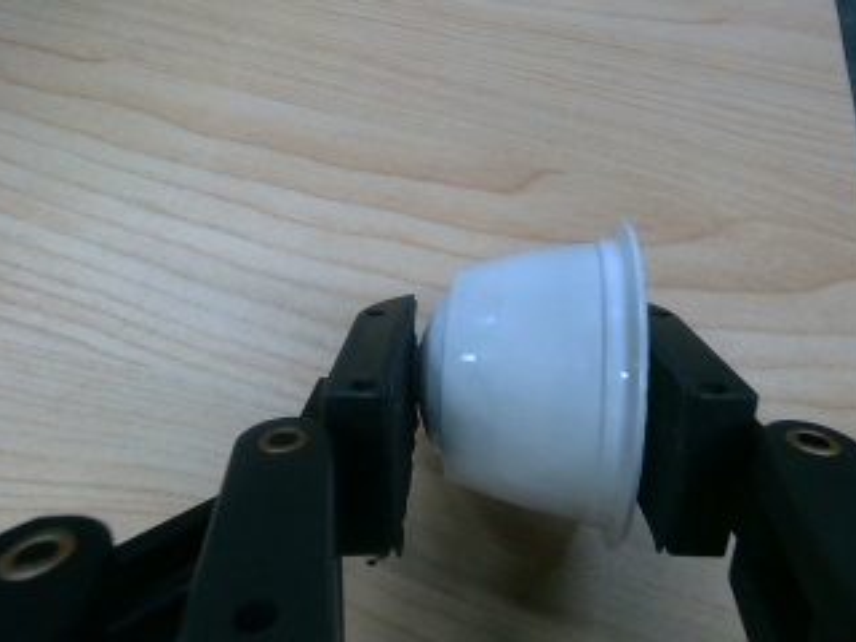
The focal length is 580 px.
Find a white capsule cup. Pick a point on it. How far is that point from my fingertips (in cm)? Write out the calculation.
Where the fingertips would meet: at (499, 354), depth ≈ 11.2 cm
White capsule cup: at (536, 338), depth ≈ 8.0 cm
Forward = object depth − fingertip depth = 8.0 − 11.2 = -3.2 cm
Right of the fingertips ≈ 0.3 cm
Down from the fingertips ≈ -0.4 cm
Total distance = √(forward² + right² + down²) = √((-3.2)² + 0.3² + (-0.4)²) = 3.2 cm
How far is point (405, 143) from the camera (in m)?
0.162
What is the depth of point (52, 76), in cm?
16.4
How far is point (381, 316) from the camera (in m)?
0.095
